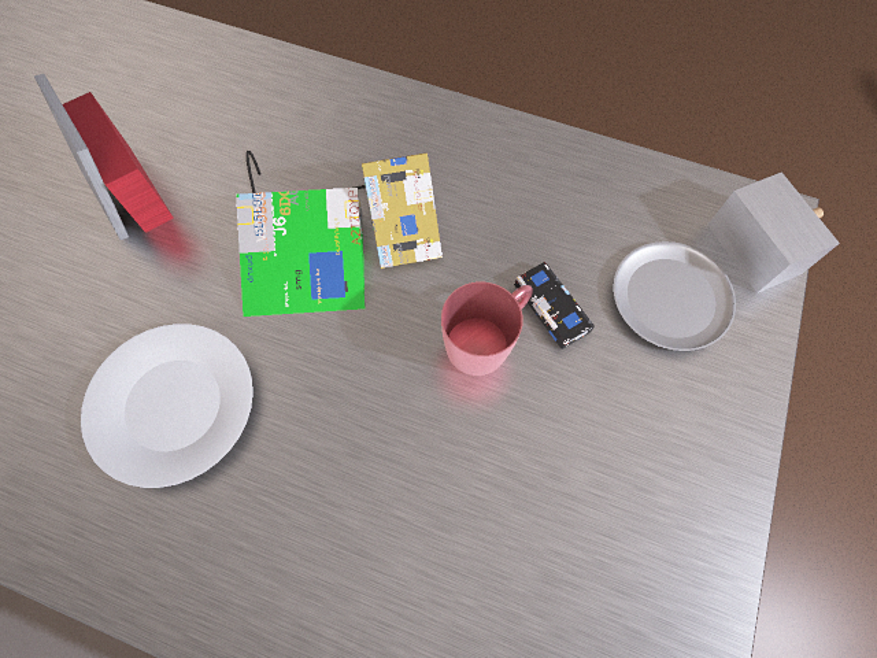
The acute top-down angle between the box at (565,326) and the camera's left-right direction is 59 deg.
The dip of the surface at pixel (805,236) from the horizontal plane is 0 deg.
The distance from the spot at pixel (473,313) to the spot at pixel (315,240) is 20.8 cm.
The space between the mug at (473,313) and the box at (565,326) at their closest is 1.4 cm.
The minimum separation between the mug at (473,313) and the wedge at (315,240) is 10.5 cm.
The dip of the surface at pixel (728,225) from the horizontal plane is 90 deg.
